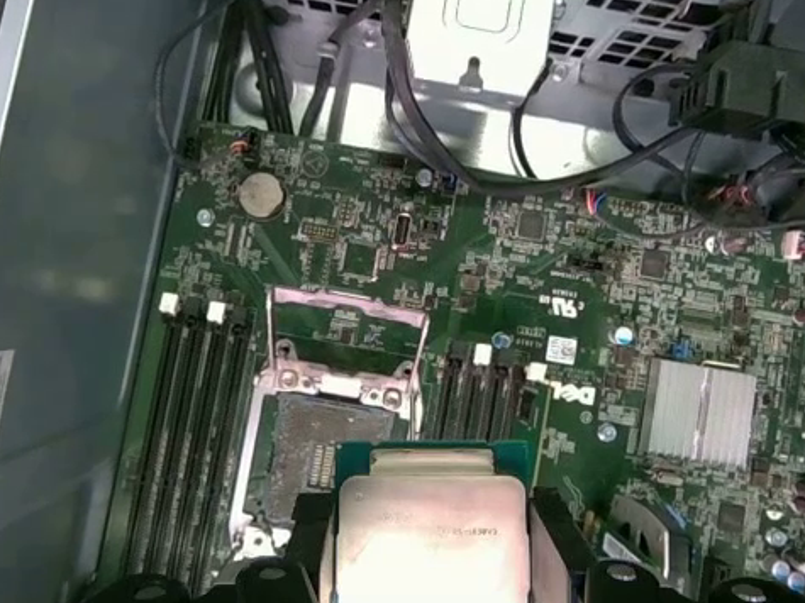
Prompt: What would you say the width of the silver heatsink at pixel <699, 407> is in metres? Just the number.
Response: 0.047

Prompt: how far the green circuit board at pixel <578, 305> from the chip at pixel <655, 260>
Answer in metres. Just the number.
Response: 0.041

